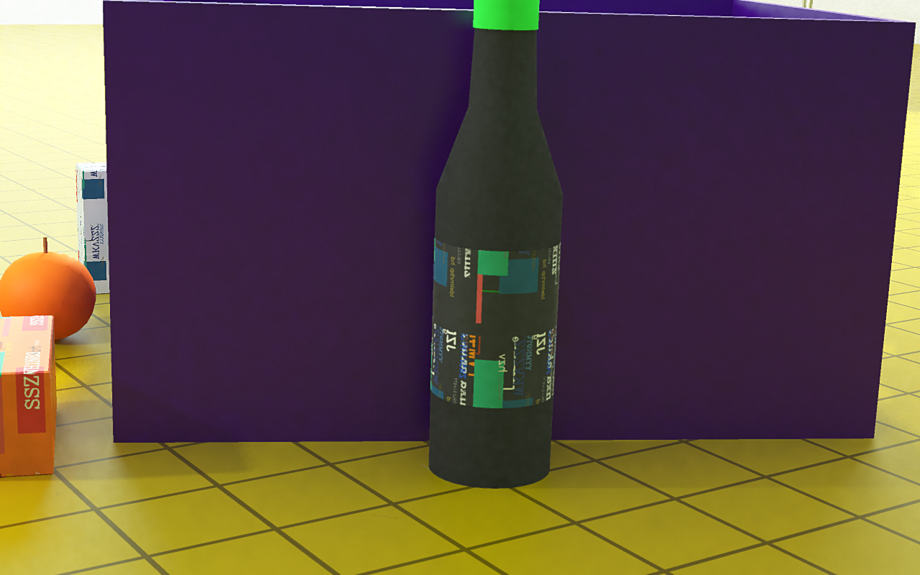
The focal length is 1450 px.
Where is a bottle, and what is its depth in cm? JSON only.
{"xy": [497, 269], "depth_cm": 66.6}
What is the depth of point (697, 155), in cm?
73.4
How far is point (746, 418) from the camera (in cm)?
77.0
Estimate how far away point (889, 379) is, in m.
0.892
